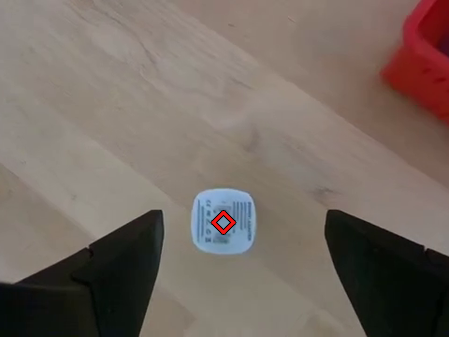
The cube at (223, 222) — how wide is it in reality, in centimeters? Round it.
3
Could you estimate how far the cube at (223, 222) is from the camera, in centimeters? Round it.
13
